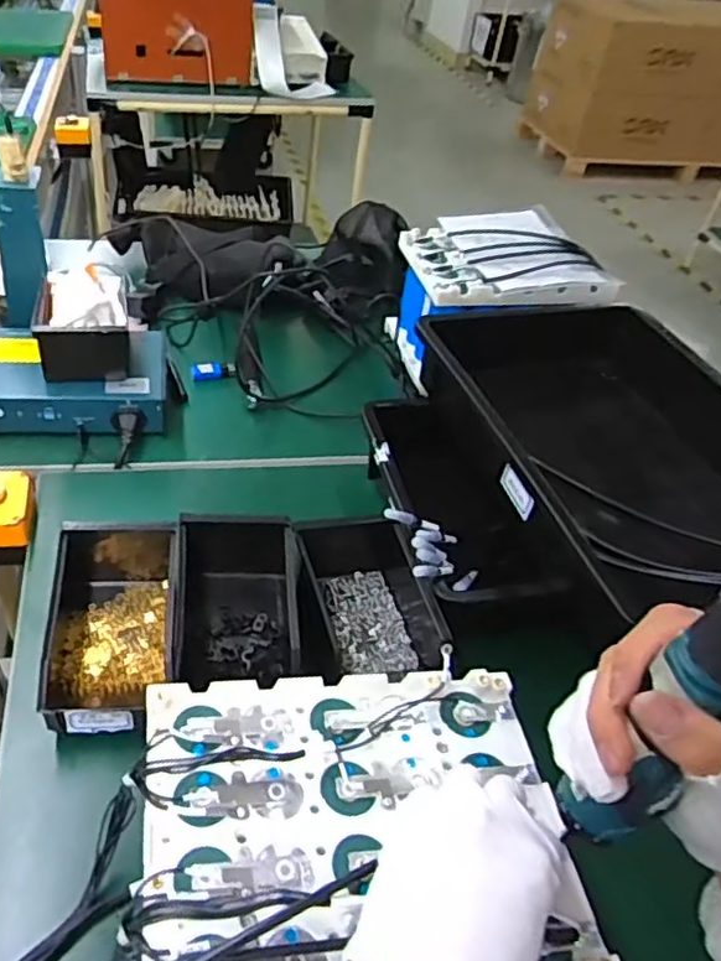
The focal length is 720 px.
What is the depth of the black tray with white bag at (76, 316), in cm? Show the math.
Endpoints: (88, 264), (88, 381)
Physical size ≈ 13.9 cm
Size in the image = 381 − 264 = 117 px
Depth = focal length × physical size / size in the image = 720 × 13.9 / 117 = 85.5 cm
